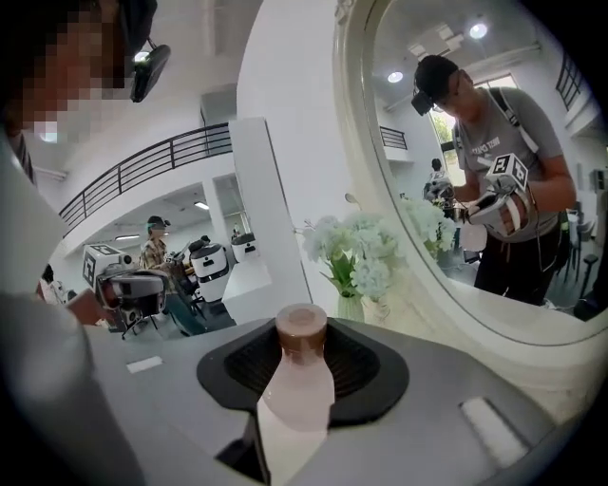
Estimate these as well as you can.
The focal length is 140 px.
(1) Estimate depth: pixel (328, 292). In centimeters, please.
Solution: 72.8 cm
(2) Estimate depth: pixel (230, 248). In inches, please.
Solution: 105.5 in
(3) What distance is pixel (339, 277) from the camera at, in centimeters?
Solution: 24.5 cm
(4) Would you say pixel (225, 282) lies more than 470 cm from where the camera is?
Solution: no
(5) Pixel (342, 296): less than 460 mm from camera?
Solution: yes
